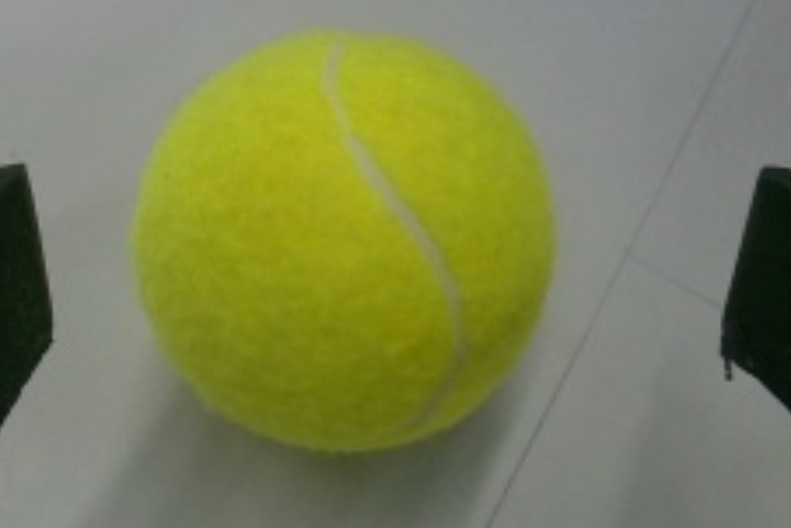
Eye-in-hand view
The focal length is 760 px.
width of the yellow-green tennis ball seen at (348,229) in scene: 0.059 meters
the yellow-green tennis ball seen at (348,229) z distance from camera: 0.092 meters
